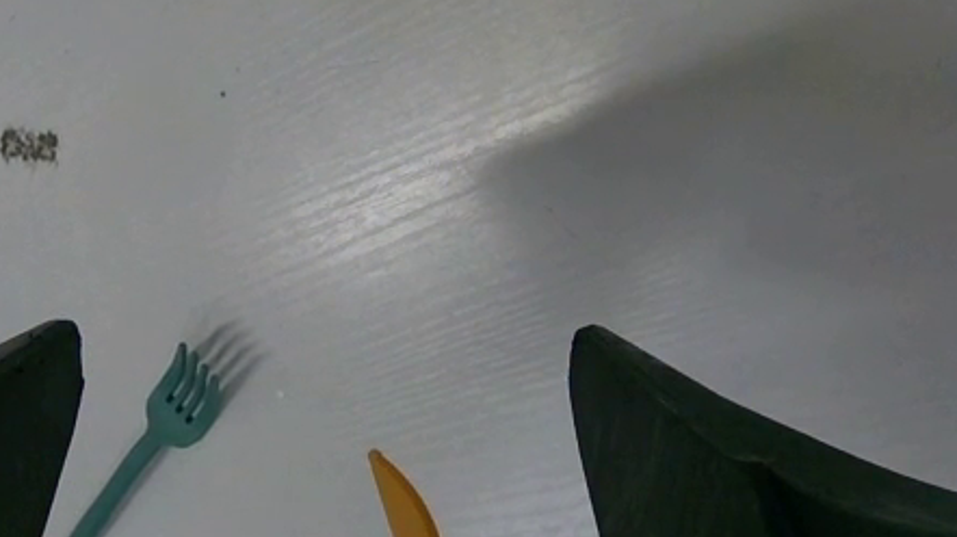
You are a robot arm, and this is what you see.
Compute the lateral displacement of the thin teal fork at (189, 395) from the center of the fingertips.
=> 0.049 meters to the left
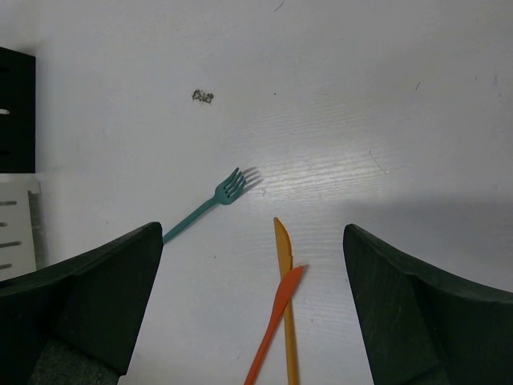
Compute the lateral displacement of the orange utensil at (287, 286) from the center of the fingertips.
=> 0.027 meters to the right
